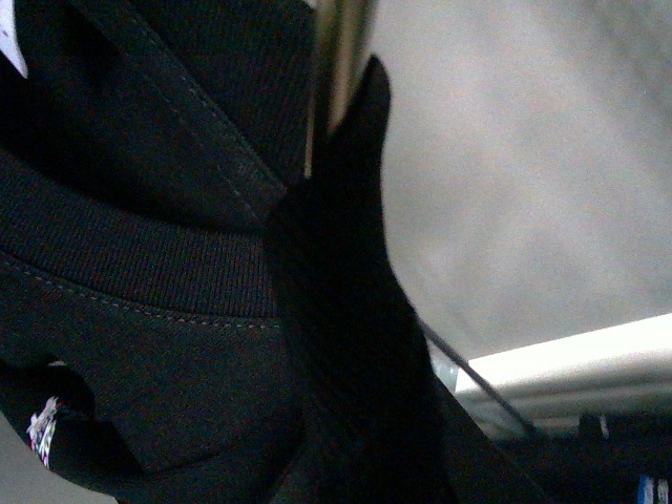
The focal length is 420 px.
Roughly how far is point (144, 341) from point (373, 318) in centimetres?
6.2

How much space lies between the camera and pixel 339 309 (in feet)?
0.214

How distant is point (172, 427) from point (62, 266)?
0.048 m

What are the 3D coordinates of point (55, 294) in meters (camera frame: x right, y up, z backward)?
(-0.065, -0.009, -0.097)

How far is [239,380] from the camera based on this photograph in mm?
100

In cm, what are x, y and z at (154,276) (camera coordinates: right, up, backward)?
(-4.3, -0.4, -9.9)

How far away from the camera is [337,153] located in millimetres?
67

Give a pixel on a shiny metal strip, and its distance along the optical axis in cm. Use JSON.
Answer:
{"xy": [336, 63], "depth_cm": 6.7}

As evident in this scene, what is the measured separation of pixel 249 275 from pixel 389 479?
5.5 cm

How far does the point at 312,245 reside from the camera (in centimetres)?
6.5

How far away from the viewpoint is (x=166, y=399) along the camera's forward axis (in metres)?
0.105

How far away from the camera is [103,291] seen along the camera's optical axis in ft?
0.318

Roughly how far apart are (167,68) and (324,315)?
0.194ft

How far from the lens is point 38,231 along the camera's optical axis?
98 mm

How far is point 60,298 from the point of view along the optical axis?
9.7 centimetres
